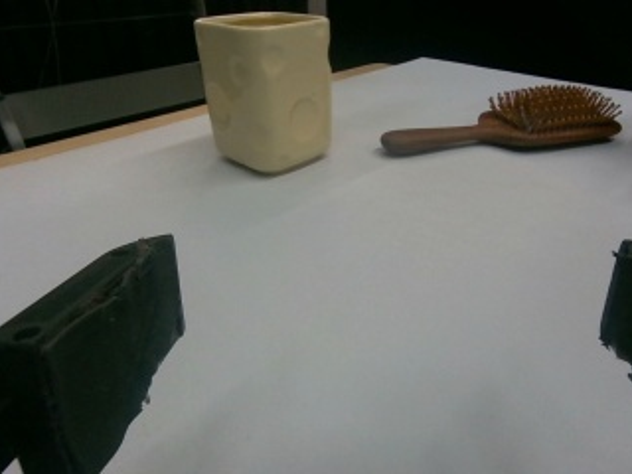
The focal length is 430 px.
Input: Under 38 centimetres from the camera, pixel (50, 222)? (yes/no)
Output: Yes.
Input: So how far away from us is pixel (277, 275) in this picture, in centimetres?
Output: 24.5
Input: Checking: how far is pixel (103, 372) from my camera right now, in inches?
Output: 2.7
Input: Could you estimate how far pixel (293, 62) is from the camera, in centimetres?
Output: 31.3
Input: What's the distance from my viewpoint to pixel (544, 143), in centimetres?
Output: 37.4
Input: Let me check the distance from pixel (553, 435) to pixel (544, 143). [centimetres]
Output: 29.6
